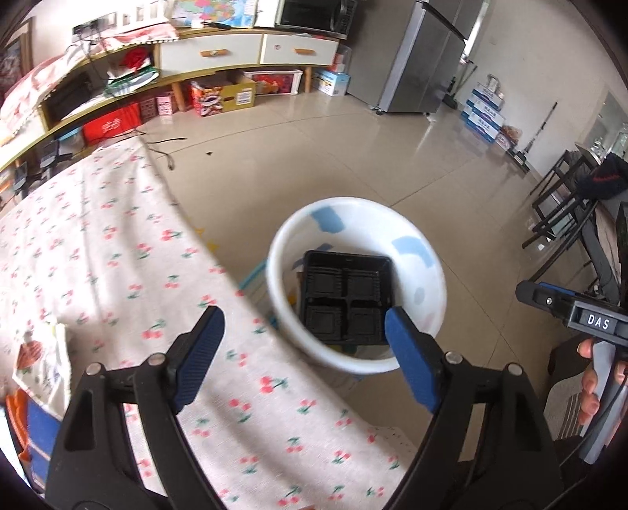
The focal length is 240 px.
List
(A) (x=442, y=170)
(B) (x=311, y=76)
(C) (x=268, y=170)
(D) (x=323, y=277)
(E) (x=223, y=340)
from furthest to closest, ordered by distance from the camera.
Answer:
(B) (x=311, y=76) > (A) (x=442, y=170) > (C) (x=268, y=170) > (D) (x=323, y=277) > (E) (x=223, y=340)

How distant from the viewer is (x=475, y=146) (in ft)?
5.059

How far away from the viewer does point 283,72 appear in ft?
3.416

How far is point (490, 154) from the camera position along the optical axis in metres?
1.601

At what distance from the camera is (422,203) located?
81.9cm

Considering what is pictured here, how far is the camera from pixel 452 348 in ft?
1.673

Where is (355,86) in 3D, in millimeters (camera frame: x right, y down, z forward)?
(329, -1014, 1262)

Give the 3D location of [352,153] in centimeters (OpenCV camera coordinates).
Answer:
(19.7, -37.6, 90.9)

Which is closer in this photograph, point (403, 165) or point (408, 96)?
point (403, 165)

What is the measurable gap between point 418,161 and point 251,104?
2.760ft

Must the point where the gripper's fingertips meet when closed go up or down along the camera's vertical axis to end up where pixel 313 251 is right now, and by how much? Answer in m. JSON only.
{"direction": "up", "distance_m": 0.029}

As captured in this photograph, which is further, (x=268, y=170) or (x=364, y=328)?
(x=268, y=170)

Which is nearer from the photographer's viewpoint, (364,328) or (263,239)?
(364,328)

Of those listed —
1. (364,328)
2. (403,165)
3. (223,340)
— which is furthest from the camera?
(403,165)

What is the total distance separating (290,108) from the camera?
1.060m

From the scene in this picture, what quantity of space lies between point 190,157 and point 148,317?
0.726m

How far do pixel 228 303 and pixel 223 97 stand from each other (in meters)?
1.032

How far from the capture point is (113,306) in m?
0.140

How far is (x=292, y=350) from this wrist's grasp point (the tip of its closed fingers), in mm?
52

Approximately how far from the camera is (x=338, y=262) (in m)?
0.307

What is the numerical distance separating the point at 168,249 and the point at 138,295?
49mm

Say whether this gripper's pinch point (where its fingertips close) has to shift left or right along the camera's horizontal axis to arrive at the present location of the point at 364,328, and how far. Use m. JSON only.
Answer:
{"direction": "right", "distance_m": 0.075}

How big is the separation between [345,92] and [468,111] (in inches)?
77.07

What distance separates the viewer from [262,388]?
0.458 feet

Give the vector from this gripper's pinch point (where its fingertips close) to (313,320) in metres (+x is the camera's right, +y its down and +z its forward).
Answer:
(0.012, 0.054, 0.151)

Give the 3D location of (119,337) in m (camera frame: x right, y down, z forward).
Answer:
(-0.135, 0.066, 0.129)

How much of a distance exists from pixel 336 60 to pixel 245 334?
1555 millimetres
